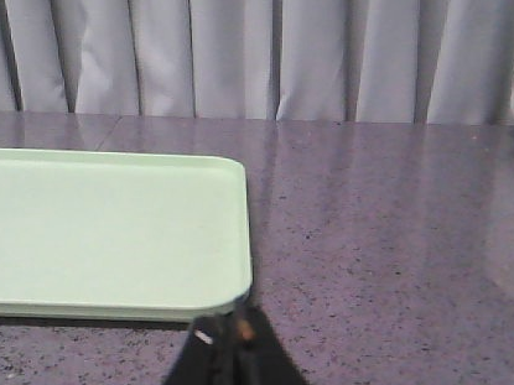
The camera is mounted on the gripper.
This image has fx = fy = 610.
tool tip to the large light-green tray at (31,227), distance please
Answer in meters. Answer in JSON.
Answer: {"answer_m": 0.331}
